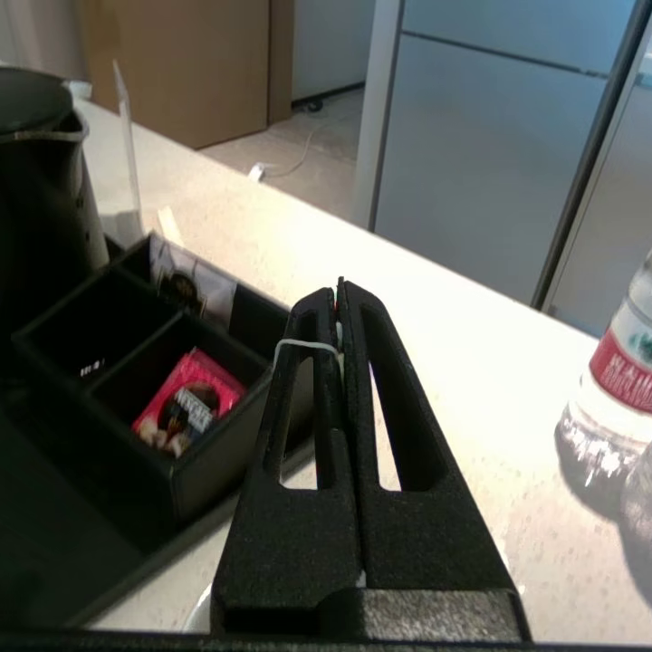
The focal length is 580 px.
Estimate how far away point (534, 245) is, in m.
1.503
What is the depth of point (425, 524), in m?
0.075
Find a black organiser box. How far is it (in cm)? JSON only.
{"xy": [103, 345], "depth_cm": 43.2}
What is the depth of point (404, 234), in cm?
181.3
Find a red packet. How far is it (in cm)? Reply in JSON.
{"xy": [200, 392], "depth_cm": 35.7}
